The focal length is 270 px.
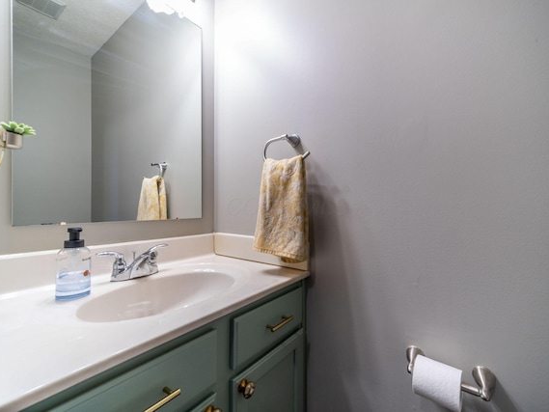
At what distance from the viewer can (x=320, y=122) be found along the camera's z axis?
3.31 feet

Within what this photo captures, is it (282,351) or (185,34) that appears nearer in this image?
(282,351)

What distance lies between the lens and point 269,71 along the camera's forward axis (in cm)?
115

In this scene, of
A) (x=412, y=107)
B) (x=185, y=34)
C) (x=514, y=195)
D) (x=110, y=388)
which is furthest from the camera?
(x=185, y=34)

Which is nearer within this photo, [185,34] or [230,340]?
[230,340]

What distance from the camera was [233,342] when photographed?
74cm

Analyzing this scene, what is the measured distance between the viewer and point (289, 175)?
987 millimetres

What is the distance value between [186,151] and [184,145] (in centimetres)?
3

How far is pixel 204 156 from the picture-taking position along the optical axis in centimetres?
133

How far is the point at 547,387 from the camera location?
0.65m

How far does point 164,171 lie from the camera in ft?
3.87

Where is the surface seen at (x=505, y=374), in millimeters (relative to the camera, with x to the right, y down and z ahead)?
(612, 447, 699)

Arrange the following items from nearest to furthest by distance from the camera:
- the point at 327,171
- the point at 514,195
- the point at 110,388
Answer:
1. the point at 110,388
2. the point at 514,195
3. the point at 327,171

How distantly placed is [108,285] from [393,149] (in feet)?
3.26

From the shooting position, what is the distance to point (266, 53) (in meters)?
1.16

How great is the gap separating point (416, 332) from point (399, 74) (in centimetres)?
80

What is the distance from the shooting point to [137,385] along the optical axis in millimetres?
546

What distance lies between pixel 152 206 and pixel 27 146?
0.41 m

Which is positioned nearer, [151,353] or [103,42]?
[151,353]

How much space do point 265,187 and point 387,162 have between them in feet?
1.42

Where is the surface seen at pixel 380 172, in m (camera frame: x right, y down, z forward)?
(0.35, -0.11, 0.88)

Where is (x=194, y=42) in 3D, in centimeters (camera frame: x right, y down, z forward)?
(-37, -76, 129)

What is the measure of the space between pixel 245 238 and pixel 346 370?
24.7 inches
